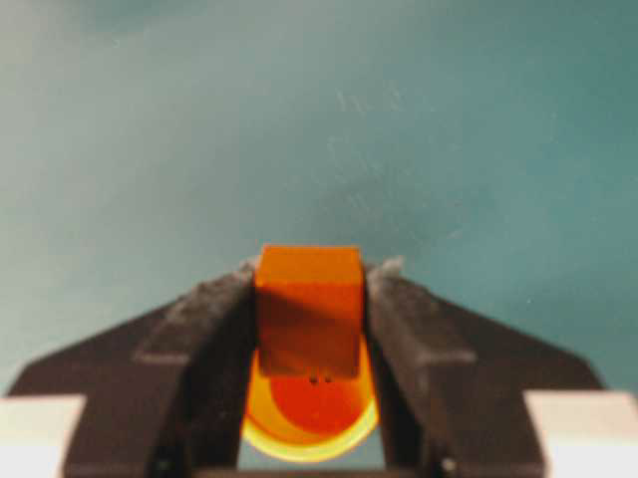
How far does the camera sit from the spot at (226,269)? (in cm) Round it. 28 centimeters
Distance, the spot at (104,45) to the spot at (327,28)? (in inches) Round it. 4 inches
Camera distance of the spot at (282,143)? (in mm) 295 millimeters
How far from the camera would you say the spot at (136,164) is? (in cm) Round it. 30 centimeters
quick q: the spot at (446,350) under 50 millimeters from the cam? nope
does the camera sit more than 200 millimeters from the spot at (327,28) yep
